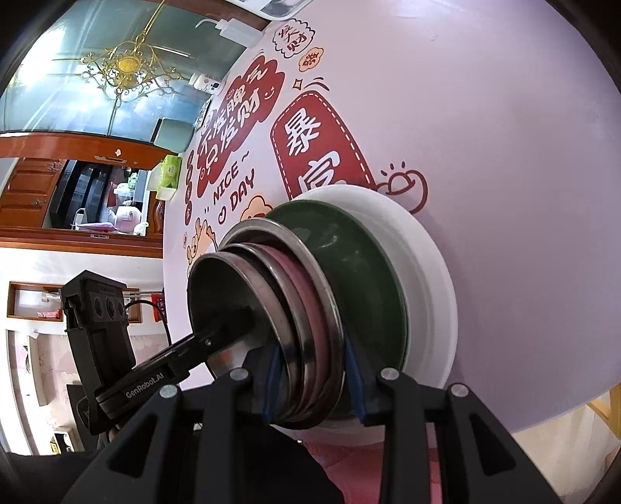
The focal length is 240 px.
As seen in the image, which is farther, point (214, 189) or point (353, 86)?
point (214, 189)

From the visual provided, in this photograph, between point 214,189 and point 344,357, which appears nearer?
point 344,357

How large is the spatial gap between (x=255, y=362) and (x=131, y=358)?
0.560ft

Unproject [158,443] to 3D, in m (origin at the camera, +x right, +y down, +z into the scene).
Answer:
(-0.043, 0.050, 0.042)

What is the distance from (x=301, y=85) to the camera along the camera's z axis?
254 millimetres

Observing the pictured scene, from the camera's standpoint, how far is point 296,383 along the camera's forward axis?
107 mm

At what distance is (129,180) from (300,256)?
2096 mm

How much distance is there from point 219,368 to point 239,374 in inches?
4.52

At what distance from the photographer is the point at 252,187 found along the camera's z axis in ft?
1.017

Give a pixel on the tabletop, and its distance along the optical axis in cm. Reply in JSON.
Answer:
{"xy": [485, 116], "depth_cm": 11.1}

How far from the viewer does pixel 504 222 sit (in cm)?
11.0

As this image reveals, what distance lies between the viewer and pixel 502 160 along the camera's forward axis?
107 mm

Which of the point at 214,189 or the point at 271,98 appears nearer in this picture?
the point at 271,98

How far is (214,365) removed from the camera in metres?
0.172

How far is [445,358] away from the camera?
0.391 ft

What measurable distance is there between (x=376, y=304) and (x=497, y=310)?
0.268ft

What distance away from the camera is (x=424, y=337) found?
0.415ft

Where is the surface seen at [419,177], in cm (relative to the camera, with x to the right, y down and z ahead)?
(7.9, -6.6, 15.3)
